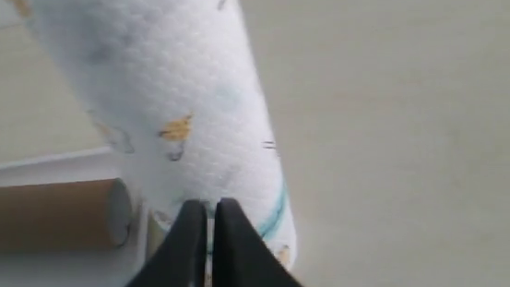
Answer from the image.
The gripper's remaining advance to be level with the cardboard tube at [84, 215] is 0.181 metres.
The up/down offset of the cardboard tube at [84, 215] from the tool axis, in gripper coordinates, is 0.113 metres down.
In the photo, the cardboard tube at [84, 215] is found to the left of the gripper.
